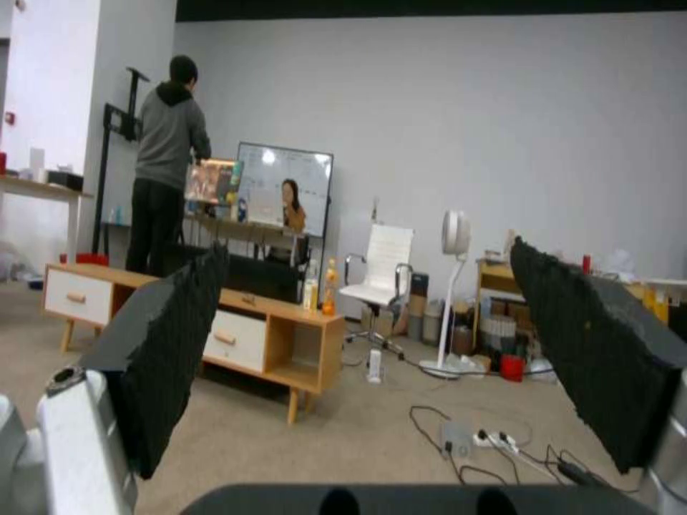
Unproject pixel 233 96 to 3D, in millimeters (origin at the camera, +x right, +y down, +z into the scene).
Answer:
(-1700, -1832, 5279)

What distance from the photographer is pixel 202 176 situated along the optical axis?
3356 mm

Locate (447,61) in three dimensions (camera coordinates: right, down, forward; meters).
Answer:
(1.318, -1.896, 4.507)

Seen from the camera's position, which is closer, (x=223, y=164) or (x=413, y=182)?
(x=223, y=164)

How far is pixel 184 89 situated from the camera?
2648 millimetres

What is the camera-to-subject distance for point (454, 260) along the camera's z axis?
440.9cm

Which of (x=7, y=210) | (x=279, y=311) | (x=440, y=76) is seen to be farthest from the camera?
(x=440, y=76)

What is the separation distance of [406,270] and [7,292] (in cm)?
345.2

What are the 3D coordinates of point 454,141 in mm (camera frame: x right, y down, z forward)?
(1386, -1105, 4461)

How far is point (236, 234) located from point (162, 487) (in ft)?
7.70

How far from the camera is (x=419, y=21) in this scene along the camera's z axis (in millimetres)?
4614

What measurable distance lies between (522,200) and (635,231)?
3.927 feet

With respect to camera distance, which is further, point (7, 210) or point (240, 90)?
point (240, 90)

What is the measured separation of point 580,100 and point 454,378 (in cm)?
315.6

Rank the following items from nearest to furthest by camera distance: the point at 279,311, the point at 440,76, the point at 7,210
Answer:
1. the point at 279,311
2. the point at 7,210
3. the point at 440,76

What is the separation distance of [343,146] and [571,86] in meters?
2.82

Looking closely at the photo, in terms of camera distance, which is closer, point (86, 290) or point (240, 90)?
point (86, 290)

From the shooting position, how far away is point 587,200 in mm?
4050

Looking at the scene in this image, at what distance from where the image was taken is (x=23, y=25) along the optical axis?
12.100ft

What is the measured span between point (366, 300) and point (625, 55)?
3.81 m

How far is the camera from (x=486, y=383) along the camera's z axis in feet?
8.96

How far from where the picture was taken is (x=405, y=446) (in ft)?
5.19

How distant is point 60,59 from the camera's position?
3.60 meters
